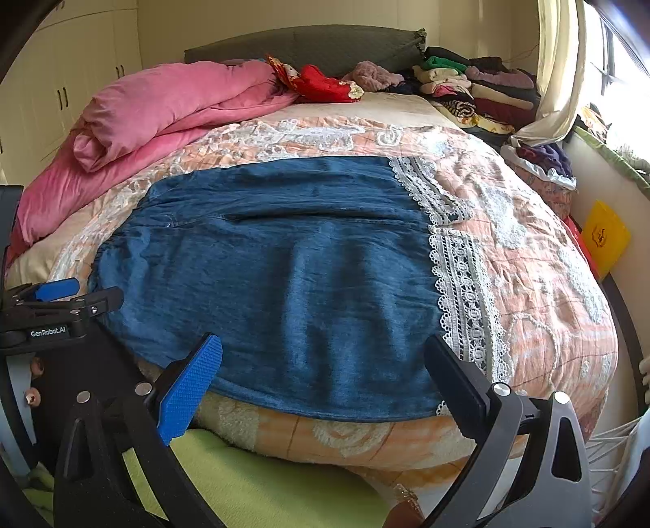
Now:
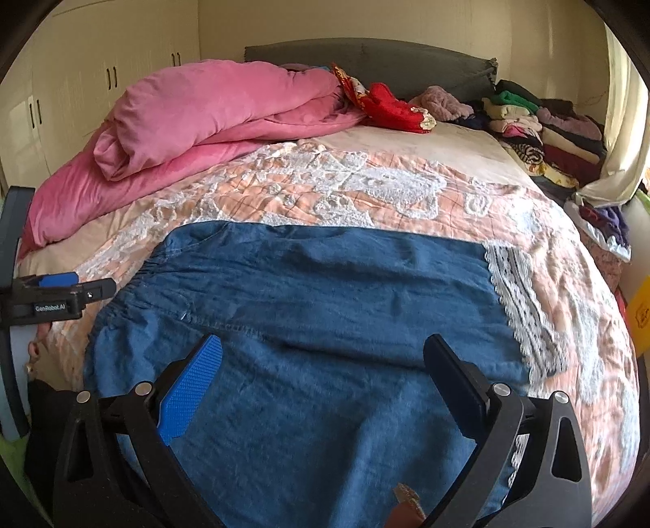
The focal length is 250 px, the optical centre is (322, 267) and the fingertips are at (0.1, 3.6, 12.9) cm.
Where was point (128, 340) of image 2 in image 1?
[128, 246]
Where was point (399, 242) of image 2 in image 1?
[317, 161]
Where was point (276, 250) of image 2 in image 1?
[230, 175]
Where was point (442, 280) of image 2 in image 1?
[349, 175]
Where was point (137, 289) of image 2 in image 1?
[131, 220]
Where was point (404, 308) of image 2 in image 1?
[321, 193]
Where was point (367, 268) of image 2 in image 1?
[292, 175]
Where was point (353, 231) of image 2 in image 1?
[283, 160]
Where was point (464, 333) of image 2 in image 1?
[368, 198]
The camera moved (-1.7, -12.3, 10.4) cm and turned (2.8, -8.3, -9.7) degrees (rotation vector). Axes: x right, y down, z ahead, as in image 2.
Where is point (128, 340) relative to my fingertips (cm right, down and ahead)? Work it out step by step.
Match in image 1: (128, 246)
Lens distortion: too large to triangulate
Depth by eye ≈ 18.2 cm
Right of the camera ≈ -19.1 cm
Down from the camera ≈ 7.2 cm
Offset = (right, down, depth) − fingertips = (-19.1, 7.2, 18.2) − (0.1, 3.6, 12.9) = (-19.2, 3.6, 5.3) cm
If I closed now, would that point be between the fingertips? no
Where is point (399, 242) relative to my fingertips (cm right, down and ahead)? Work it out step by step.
Match in image 1: (317, 161)
Lens distortion: too large to triangulate
Depth by eye ≈ 29.7 cm
Right of the camera ≈ 9.5 cm
Down from the camera ≈ -3.0 cm
Offset = (right, down, depth) − fingertips = (9.5, -3.0, 29.7) − (0.1, 3.6, 12.9) = (9.4, -6.6, 16.8) cm
If I closed now, would that point be between the fingertips? no
